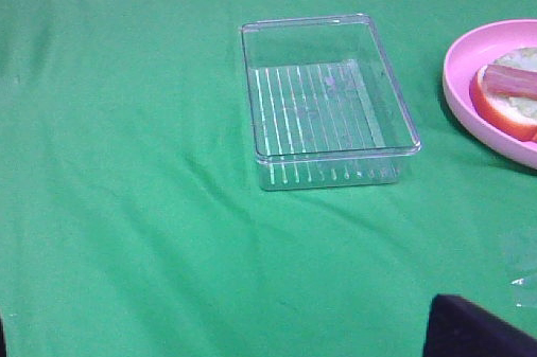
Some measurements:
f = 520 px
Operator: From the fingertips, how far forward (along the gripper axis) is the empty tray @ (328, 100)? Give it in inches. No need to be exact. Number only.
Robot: 17
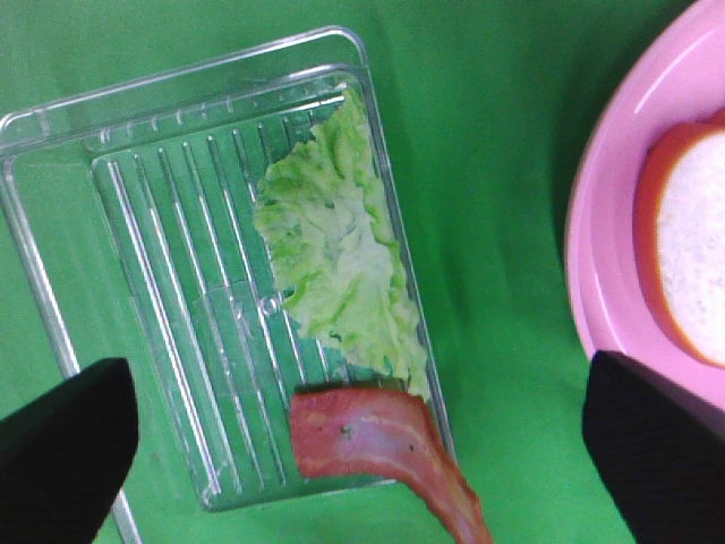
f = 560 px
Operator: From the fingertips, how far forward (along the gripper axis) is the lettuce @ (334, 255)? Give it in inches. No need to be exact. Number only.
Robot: 5
